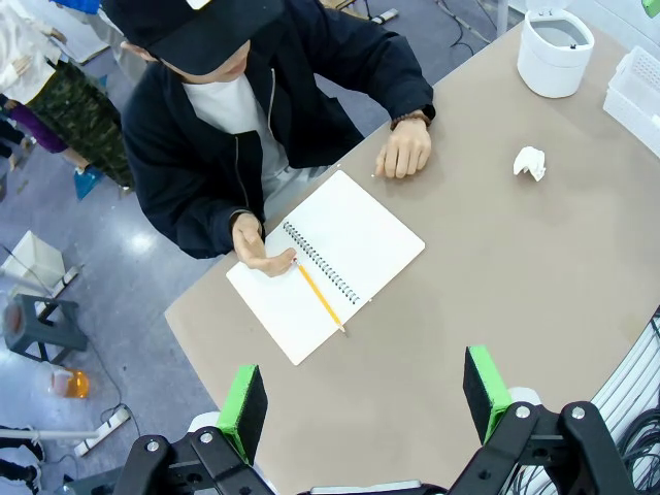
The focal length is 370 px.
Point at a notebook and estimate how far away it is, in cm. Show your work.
Pixel: (330, 263)
Edge pixels: (261, 322), (385, 207)
Span in the image = √((385 - 261)² + (322 - 207)²) = 169 px
Actual span ≈ 28.0 cm
Depth = focal length · actual span / span in the image = 370 · 28.0 / 169 = 61.3 cm
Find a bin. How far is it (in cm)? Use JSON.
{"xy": [556, 53], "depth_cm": 50.1}
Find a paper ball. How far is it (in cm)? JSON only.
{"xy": [531, 161], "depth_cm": 55.4}
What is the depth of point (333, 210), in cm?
63.4
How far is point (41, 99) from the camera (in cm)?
117.3
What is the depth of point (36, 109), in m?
1.198
